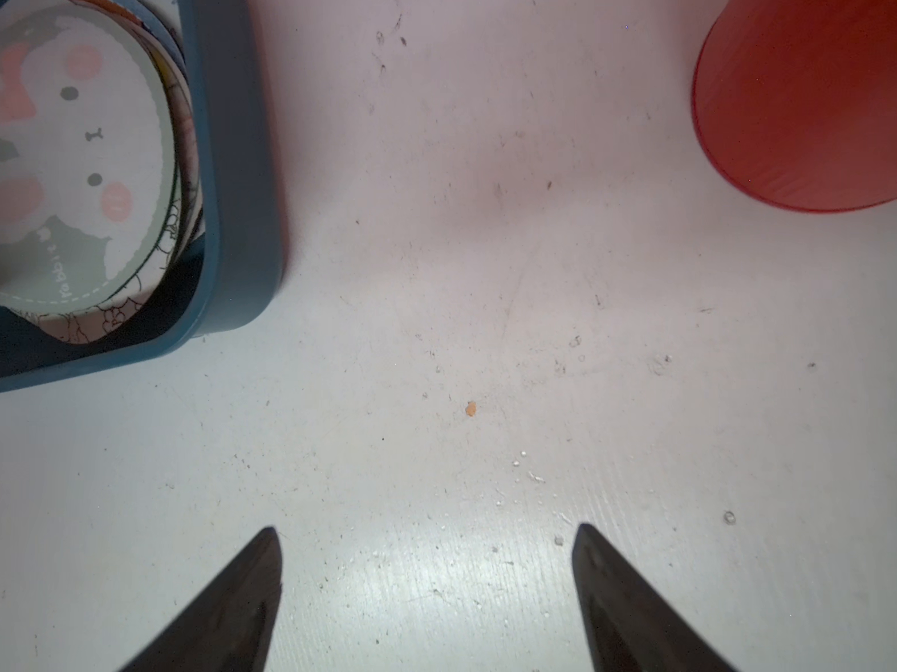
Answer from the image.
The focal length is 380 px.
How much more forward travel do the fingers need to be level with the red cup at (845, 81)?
Around 5.8 cm

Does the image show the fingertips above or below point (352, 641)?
Above

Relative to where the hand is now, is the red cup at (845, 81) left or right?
Right

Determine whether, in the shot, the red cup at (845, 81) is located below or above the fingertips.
Above

